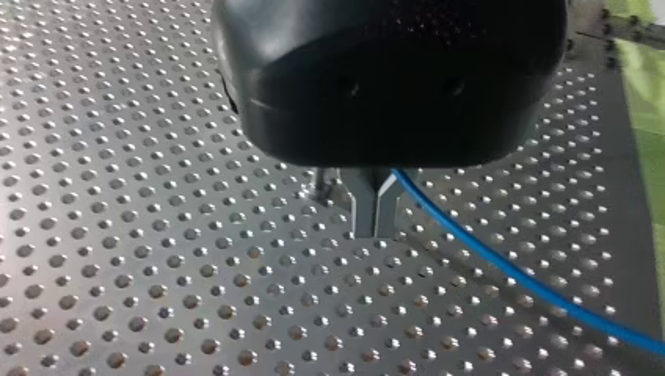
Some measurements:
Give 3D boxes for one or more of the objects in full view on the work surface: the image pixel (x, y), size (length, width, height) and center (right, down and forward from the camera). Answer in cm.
- small metal bolt: [319, 188], [1.4, 0.9, 1.9], [-0.8, -0.2, 30.8] cm

